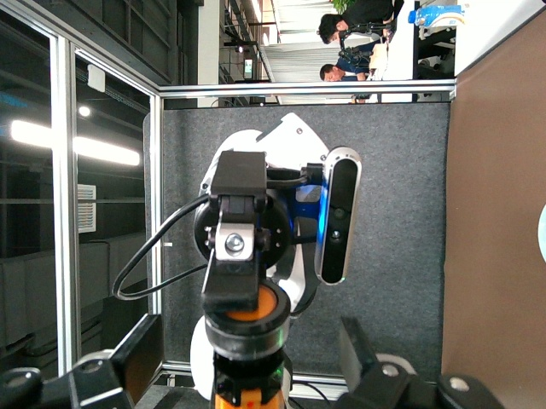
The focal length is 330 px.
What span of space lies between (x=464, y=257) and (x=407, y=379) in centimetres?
121.0

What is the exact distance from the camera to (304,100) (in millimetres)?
1377

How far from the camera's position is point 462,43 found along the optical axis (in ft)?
3.82

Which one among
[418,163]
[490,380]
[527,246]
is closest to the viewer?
[527,246]

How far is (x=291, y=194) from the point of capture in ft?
0.75

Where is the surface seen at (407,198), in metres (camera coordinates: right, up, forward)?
(0.543, 0.033, 1.350)

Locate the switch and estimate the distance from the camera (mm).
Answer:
[252, 328], 144 mm

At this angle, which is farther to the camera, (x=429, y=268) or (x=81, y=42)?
(x=429, y=268)

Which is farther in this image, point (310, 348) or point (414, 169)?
point (310, 348)

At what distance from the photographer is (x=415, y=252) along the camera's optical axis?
4.434 ft

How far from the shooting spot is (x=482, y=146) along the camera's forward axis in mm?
1022

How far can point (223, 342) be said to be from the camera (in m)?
0.14

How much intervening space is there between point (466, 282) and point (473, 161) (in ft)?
1.35

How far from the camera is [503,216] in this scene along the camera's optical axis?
0.90 m

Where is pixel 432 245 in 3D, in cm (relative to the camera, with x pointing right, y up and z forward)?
(64.1, -16.1, 133.5)

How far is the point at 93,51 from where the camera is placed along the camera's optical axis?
94.2cm

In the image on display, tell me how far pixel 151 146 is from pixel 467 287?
130.2 cm

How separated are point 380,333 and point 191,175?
1059 mm
